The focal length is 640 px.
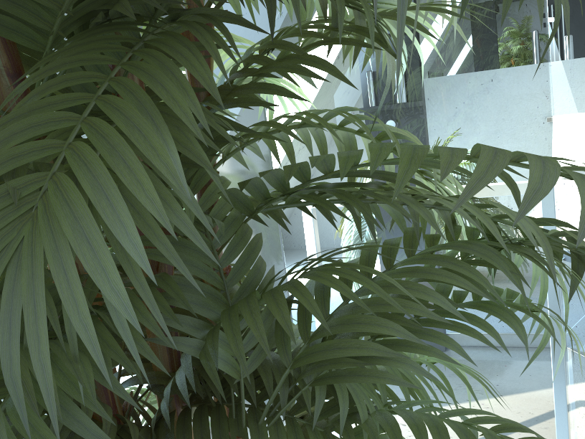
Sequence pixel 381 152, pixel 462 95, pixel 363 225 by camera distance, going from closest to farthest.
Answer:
pixel 381 152 → pixel 462 95 → pixel 363 225

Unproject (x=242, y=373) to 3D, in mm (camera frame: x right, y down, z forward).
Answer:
(-43, 134, 558)

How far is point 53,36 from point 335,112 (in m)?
0.26

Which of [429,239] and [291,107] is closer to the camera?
[429,239]

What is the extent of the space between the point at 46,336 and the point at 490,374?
5.29 ft

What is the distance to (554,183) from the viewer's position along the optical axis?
32 cm

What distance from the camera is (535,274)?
0.74 meters

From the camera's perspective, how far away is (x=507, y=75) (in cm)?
155

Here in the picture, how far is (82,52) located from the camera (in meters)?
0.43

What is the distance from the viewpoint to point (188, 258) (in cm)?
54

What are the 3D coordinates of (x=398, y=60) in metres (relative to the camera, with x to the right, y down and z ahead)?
(0.04, -0.05, 0.22)

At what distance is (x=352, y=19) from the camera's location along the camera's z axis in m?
0.68

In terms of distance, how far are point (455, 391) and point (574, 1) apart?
1.44m

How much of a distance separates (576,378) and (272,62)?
7.09 ft

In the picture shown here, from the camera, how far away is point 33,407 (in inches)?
13.1

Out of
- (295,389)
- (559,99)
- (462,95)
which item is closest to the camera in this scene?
(295,389)

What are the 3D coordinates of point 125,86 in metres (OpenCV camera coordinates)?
(-0.10, -0.08, 0.40)

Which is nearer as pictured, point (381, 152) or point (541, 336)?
point (381, 152)

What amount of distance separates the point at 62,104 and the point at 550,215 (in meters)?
1.31

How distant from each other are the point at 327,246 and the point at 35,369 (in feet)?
5.10

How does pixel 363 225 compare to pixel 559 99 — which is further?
pixel 559 99

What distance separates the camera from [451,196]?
581mm

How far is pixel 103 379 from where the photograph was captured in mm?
429
